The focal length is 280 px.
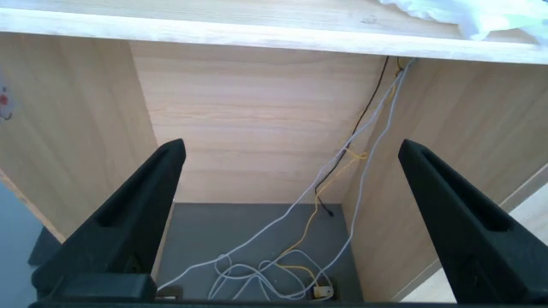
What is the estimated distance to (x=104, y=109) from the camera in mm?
638

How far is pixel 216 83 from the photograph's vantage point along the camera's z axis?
2.755 feet

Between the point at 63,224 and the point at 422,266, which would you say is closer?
the point at 63,224

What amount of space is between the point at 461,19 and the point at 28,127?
556 millimetres

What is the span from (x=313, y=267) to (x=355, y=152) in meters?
0.458

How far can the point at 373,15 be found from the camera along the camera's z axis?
27.4 cm

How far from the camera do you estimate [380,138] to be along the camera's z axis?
0.945m

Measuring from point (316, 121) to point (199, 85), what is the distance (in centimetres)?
38.2

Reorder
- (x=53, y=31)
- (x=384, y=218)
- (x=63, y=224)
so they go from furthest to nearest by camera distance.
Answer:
1. (x=384, y=218)
2. (x=63, y=224)
3. (x=53, y=31)

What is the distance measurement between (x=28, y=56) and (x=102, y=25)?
31.1 cm

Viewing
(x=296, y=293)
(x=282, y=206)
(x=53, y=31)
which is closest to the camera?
(x=53, y=31)

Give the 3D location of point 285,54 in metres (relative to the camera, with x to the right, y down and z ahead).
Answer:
(0.027, -0.300, 0.792)

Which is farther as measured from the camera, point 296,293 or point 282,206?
point 282,206

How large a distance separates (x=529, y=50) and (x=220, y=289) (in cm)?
104.4

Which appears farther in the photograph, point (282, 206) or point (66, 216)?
point (282, 206)

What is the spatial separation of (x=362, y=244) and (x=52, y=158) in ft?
3.154

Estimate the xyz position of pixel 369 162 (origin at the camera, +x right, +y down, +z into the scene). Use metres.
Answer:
(0.328, -0.004, 1.025)

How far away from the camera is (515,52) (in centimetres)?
25.1

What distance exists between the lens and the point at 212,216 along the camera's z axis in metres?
1.209

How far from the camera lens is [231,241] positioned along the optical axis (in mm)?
1152

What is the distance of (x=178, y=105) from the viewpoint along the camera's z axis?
887 mm

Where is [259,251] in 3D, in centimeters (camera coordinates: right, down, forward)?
(-6.1, 33.9, 113.3)

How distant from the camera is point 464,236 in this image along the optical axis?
0.092 metres
